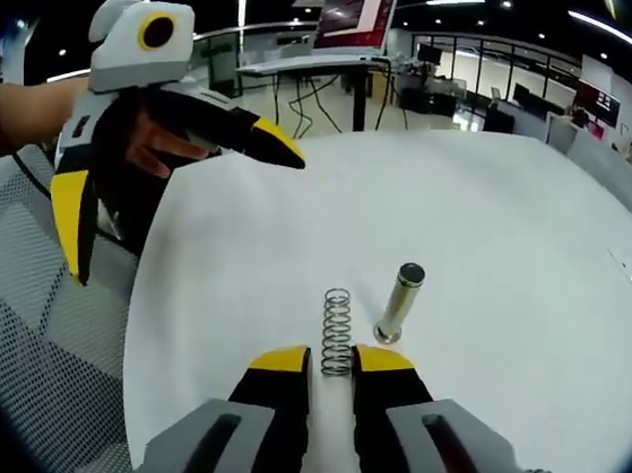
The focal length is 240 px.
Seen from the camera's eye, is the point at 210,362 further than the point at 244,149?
No

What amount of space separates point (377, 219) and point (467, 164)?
0.240 metres

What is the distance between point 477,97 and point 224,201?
5.546m

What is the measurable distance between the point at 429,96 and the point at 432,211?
4.973 metres

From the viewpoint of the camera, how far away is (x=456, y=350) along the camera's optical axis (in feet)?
0.372

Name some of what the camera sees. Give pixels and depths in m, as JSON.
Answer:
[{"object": "upright pin", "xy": [396, 304], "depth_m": 0.101}, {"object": "spring", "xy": [337, 314], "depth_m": 0.141}]

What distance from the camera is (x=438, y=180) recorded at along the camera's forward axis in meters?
0.273

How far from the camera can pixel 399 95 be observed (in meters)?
3.954

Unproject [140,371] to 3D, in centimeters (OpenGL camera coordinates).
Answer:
(-11.5, -8.7, -10.5)

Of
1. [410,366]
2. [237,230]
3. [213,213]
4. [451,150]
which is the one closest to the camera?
[410,366]

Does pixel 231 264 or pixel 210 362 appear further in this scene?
pixel 231 264

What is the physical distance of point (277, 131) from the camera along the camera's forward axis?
162 millimetres

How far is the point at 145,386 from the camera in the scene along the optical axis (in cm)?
9.8

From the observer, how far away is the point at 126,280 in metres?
0.167

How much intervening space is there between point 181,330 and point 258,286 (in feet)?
0.208

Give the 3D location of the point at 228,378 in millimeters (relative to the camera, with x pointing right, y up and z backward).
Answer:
(-49, -78, -110)

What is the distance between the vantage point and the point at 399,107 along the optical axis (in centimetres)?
409.8

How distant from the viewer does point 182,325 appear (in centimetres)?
13.6
